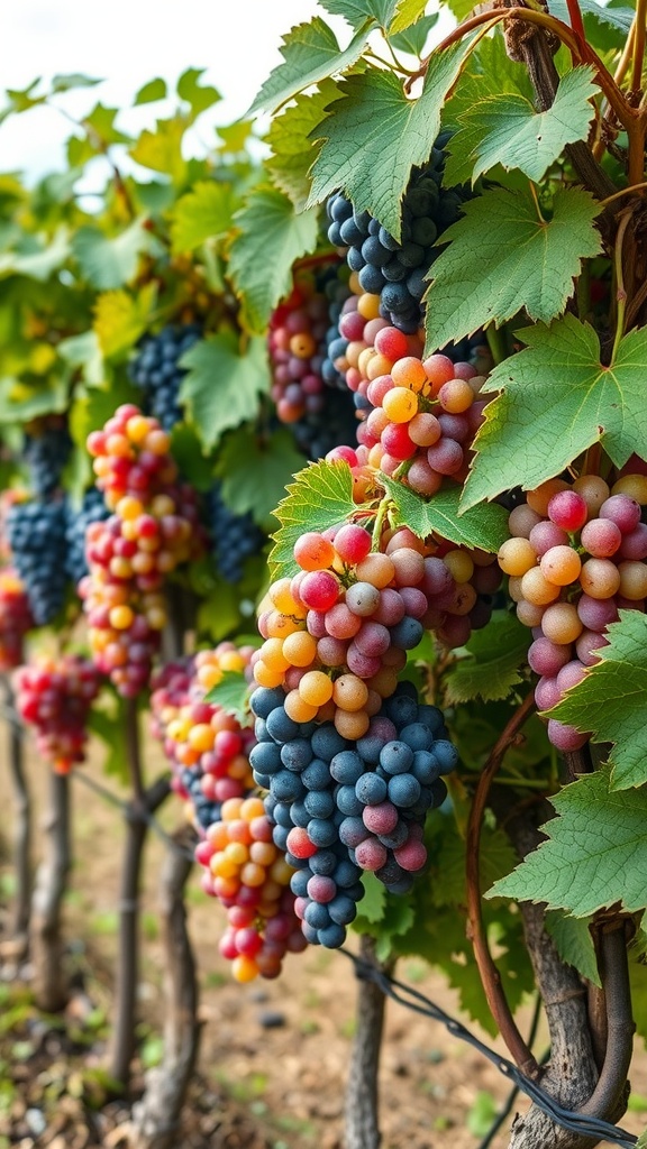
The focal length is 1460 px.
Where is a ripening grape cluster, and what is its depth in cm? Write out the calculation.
Position in the image: (134, 545)
Edges: (125, 696), (138, 408)
Apparent span = √((138 - 125)² + (696 - 408)²) = 288 px
True span ≈ 19.0 cm
Depth = focal length × true span / apparent span = 1460 × 19.0 / 288 = 96.3 cm
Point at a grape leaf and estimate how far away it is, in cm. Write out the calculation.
Position in the image: (380, 137)
Edges: (320, 201), (465, 40)
Apparent span = √((465 - 320)² + (201 - 40)²) = 217 px
True span ≈ 10.0 cm
Depth = focal length × true span / apparent span = 1460 × 10.0 / 217 = 67.3 cm
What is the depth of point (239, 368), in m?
0.926
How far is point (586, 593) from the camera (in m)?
0.644
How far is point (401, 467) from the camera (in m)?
0.681
